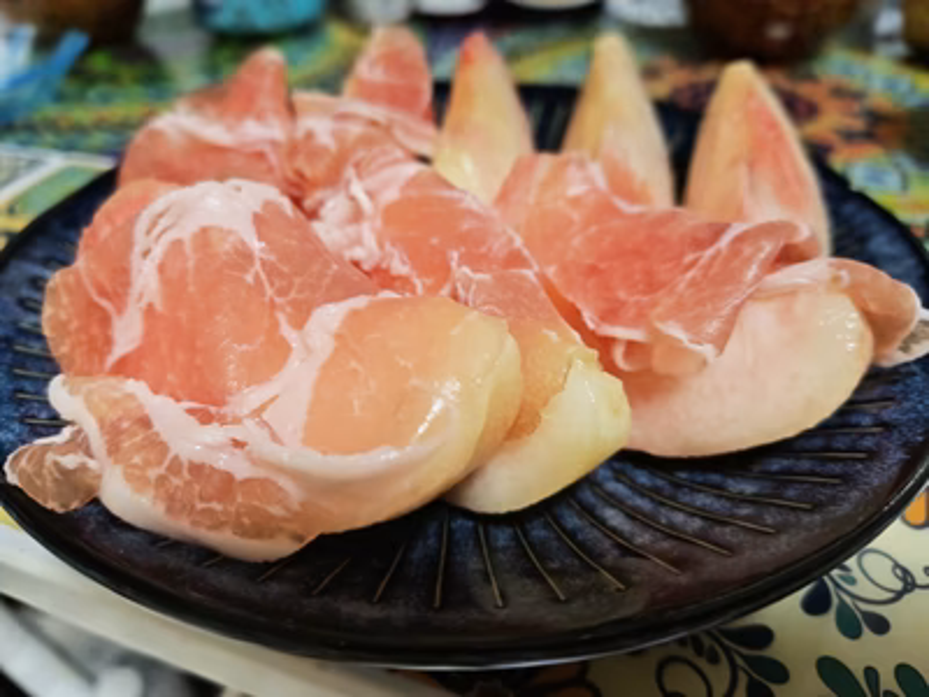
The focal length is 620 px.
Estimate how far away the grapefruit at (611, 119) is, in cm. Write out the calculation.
Edge pixels: (601, 33), (665, 207)
True size: about 6.4 cm
Apparent size = sqrt((665 - 601)^2 + (207 - 33)^2) = 185 px
Depth = focal length * true size / apparent size = 620 * 6.4 / 185 = 21.4 cm
